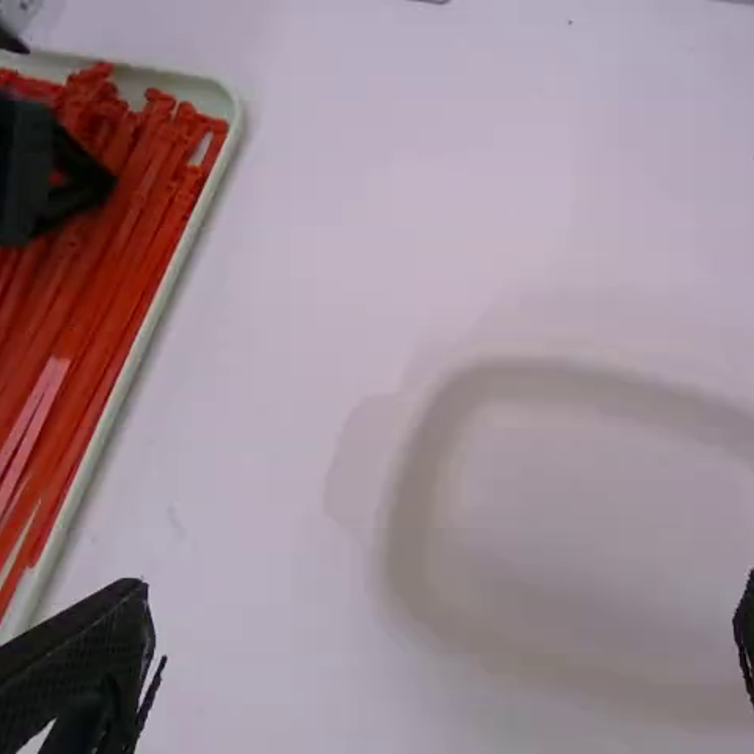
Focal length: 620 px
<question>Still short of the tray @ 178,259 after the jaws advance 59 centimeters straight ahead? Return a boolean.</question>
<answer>false</answer>
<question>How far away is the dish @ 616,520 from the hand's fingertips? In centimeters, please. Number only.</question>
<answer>20.9</answer>
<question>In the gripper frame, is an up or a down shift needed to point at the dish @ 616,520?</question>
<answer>down</answer>
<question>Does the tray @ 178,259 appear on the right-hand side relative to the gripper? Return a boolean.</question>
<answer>false</answer>
